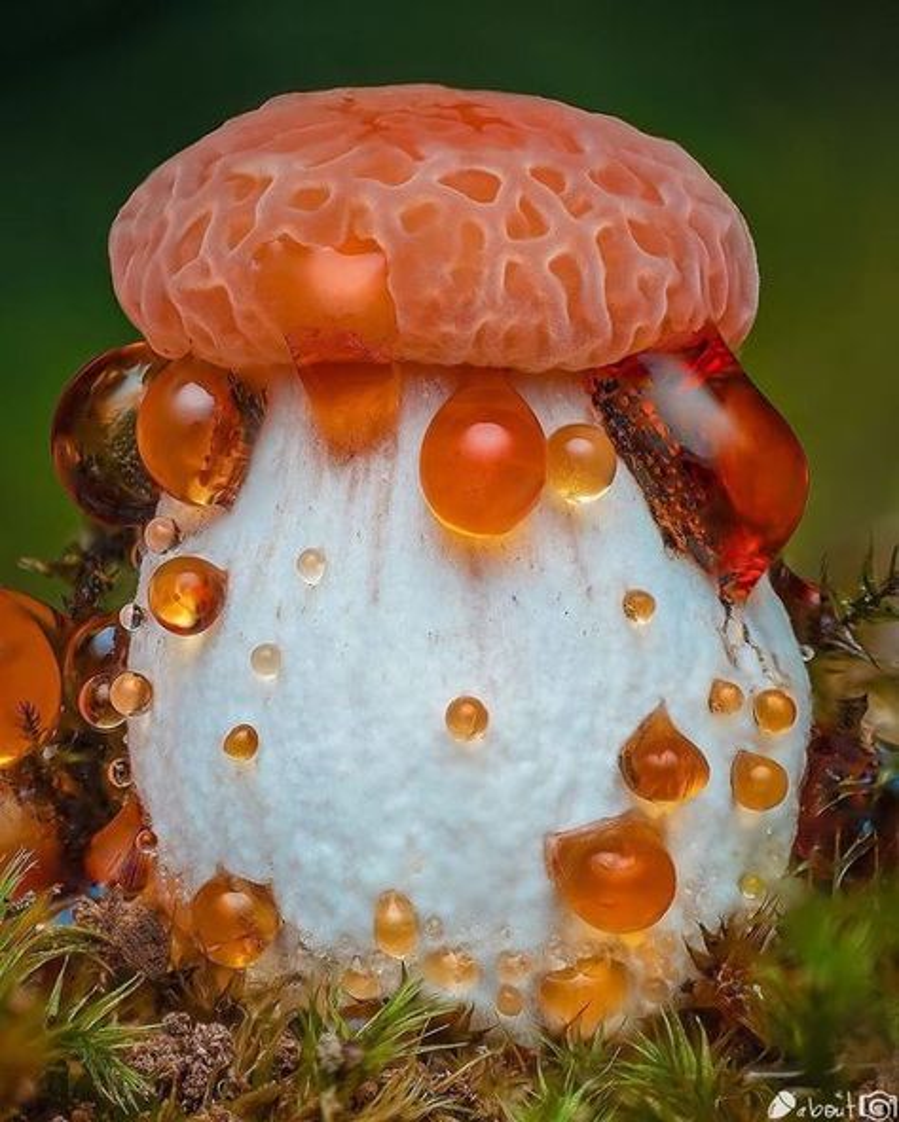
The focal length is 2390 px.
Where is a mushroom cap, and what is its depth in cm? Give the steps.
Position in the image: (429, 239)
Edges: (110, 239), (748, 239)
Size in pixels = 748 − 110 = 638 px
Physical size ≈ 1.9 cm
Distance from the camera = focal length × physical size ÷ size in pixels = 2390 × 1.9 ÷ 638 = 7.1 cm
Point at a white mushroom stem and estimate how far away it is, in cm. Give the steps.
Position in the image: (397, 688)
Edges: (135, 643), (801, 768)
Size in pixels = √((801 − 135)² + (768 − 643)²) = 678 px
Physical size ≈ 2.1 cm
Distance from the camera = focal length × physical size ÷ size in pixels = 2390 × 2.1 ÷ 678 = 7.4 cm
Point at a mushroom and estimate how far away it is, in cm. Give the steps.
Position in the image: (459, 548)
Edges: (399, 93), (520, 1026)
Size in pixels = √((520 − 399)² + (1026 − 93)²) = 941 px
Physical size ≈ 2.9 cm
Distance from the camera = focal length × physical size ÷ size in pixels = 2390 × 2.9 ÷ 941 = 7.4 cm
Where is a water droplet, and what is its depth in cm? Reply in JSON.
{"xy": [107, 436], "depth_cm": 8.1}
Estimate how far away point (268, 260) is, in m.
0.071
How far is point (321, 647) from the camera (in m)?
0.073
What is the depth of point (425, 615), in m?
0.073
